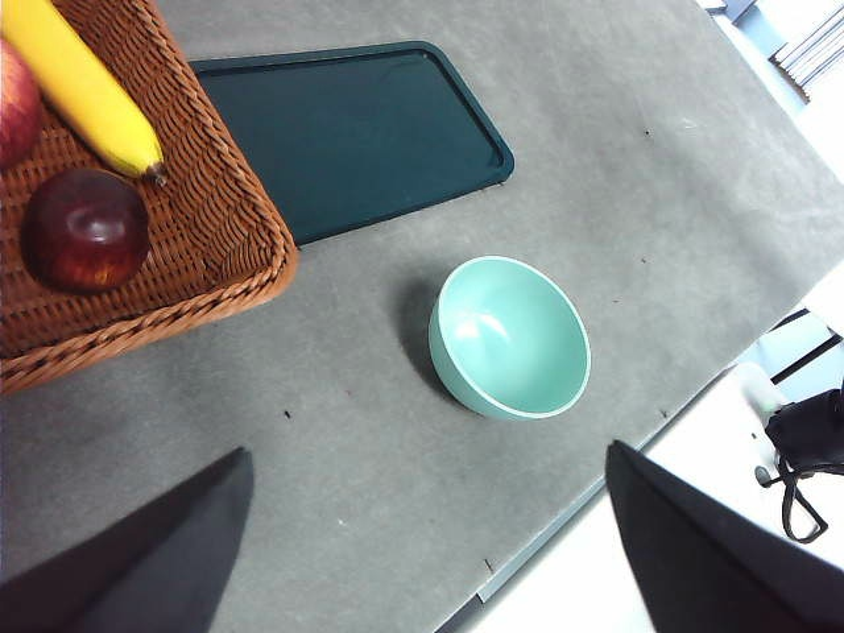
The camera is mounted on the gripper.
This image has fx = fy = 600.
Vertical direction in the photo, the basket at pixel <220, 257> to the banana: up.
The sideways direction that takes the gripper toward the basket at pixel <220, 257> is left.
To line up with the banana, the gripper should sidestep left.
